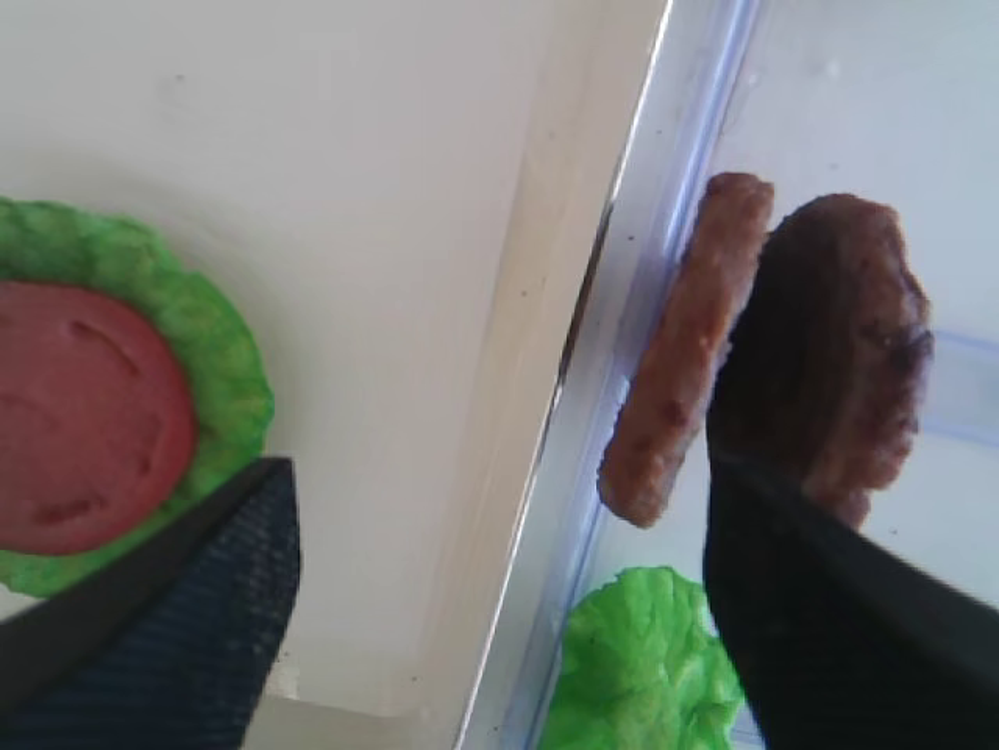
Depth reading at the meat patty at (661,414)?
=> 15.3 cm
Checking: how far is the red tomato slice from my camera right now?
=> 21.7 cm
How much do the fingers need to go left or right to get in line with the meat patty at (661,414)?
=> Right by 3.2 cm
